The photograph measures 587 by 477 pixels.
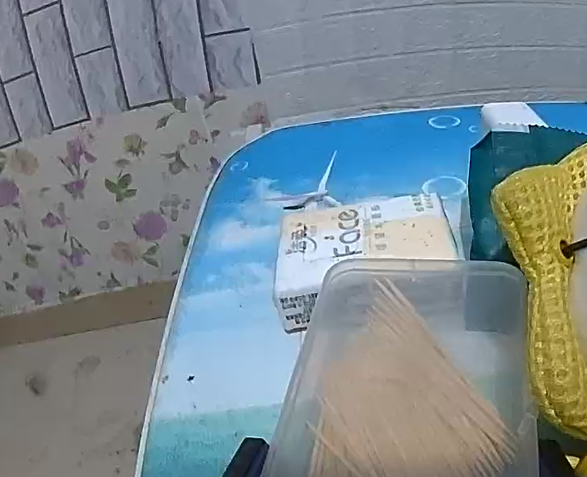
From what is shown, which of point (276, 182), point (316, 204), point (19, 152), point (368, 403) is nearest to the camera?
point (368, 403)

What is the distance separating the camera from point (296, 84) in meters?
0.741

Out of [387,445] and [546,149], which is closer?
[387,445]

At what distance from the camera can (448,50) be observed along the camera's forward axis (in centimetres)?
69.7

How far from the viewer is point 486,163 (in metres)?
0.176

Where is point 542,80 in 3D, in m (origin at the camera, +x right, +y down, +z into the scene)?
(0.390, -0.275, 0.712)

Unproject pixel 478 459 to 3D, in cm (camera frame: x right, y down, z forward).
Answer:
(3.6, 4.3, 8.6)

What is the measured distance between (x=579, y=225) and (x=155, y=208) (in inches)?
32.98

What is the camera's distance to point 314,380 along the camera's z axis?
0.359 feet

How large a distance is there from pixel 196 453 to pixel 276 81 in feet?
2.204

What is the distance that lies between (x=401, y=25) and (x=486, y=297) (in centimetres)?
66.1

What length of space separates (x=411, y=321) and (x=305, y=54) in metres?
0.666

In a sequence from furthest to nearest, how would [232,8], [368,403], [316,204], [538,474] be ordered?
1. [232,8]
2. [316,204]
3. [368,403]
4. [538,474]

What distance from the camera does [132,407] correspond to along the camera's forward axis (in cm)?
86.5

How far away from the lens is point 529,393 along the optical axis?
9.3 cm

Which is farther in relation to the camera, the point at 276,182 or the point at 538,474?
the point at 276,182

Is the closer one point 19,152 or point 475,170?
point 475,170

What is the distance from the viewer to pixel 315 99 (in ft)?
2.480

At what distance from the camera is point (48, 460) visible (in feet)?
2.635

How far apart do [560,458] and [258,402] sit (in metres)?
0.094

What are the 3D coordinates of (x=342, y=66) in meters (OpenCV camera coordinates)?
(0.064, -0.262, 0.721)

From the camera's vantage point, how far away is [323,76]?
73.2 centimetres

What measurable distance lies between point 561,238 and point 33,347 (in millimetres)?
1196
